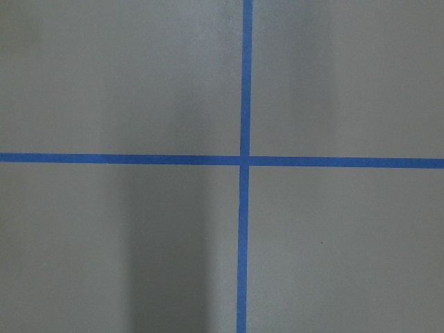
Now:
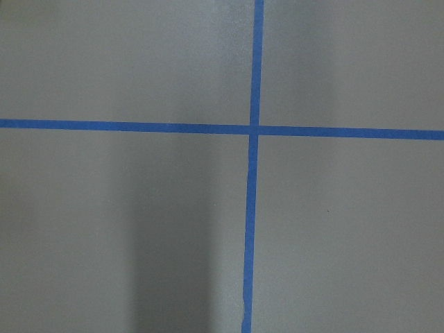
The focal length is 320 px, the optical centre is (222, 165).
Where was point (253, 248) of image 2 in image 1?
[246, 281]
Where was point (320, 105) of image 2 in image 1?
[312, 134]
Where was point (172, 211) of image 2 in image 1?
[163, 245]
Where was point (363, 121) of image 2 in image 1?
[357, 149]
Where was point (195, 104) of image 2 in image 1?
[184, 135]
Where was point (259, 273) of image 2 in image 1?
[253, 307]
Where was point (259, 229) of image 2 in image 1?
[251, 262]
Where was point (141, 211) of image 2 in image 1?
[131, 245]
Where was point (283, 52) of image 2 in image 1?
[273, 80]
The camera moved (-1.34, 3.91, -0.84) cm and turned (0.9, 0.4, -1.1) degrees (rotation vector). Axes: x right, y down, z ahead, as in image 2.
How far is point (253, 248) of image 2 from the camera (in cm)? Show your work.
Same point in image 1: (246, 281)
Lens distortion: small
With the camera's turn undone = (246, 281) rotated by (-0.9, -0.4, 1.1) degrees = (242, 287)
Parallax in y = 287 - 248 = 39 px
Pixels from centre = 287 - 165 = 122 px
Depth = (focal length × move down - pixels from centre × move ahead) / parallax = (320 × 3.91 - 122 × (-0.84)) / 39 = (1251.2 - (-102.48)) / 39 = 1353.68 / 39 = 34.7 cm
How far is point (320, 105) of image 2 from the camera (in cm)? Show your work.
Same point in image 1: (312, 134)
Lens distortion: small
With the camera's turn undone = (312, 134) rotated by (-0.9, -0.4, 1.1) degrees = (310, 141)
Parallax in y = 141 - 105 = 36 px
Pixels from centre = 141 - 165 = -24 px
Depth = (focal length × move down - pixels from centre × move ahead) / parallax = (320 × 3.91 - (-24) × (-0.84)) / 36 = (1251.2 - 20.16) / 36 = 1231.04 / 36 = 34.2 cm
